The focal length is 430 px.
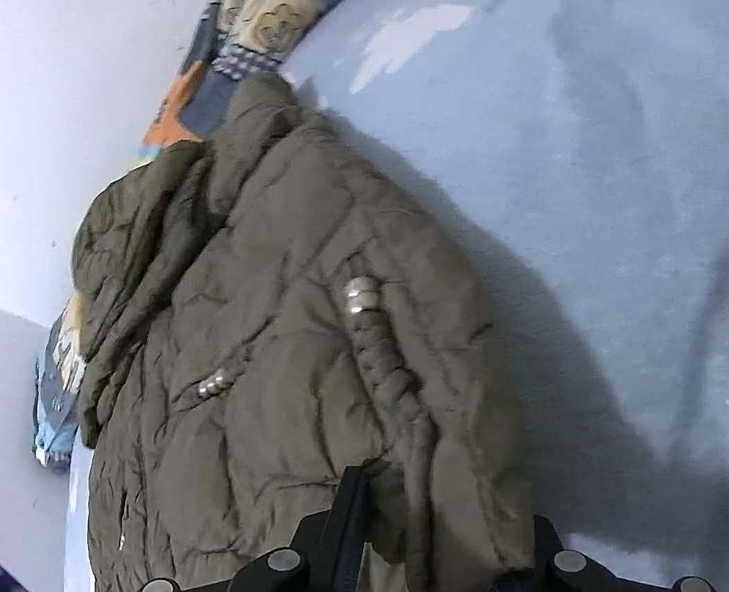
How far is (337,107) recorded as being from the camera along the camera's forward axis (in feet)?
1.111

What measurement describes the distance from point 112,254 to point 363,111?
11.07 inches

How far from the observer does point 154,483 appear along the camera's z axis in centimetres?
24.3

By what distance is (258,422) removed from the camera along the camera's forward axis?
0.172 m

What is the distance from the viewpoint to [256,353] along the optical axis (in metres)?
0.201

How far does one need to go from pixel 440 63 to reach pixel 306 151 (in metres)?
0.104

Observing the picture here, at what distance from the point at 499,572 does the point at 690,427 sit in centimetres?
6.2

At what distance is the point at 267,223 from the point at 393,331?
0.146 metres

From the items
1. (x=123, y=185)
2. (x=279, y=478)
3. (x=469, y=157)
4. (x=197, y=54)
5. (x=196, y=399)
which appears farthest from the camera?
(x=197, y=54)

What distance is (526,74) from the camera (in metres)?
0.184

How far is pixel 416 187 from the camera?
20.5 centimetres

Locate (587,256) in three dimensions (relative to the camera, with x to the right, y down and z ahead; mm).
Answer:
(71, -15, 124)

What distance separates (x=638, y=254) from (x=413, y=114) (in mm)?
170

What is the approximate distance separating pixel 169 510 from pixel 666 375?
25.3cm

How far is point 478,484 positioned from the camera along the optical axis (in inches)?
3.44

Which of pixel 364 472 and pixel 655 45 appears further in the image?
pixel 655 45

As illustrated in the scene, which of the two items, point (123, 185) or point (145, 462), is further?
point (123, 185)

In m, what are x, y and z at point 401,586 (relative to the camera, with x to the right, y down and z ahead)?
(0.008, 0.076, 0.094)

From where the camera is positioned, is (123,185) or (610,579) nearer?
(610,579)

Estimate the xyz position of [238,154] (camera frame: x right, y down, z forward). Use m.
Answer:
(-0.111, -0.125, 0.348)

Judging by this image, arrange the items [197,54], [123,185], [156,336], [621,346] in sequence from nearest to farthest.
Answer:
1. [621,346]
2. [156,336]
3. [123,185]
4. [197,54]

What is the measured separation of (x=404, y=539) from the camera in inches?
3.84

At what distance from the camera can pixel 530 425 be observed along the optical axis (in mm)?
117
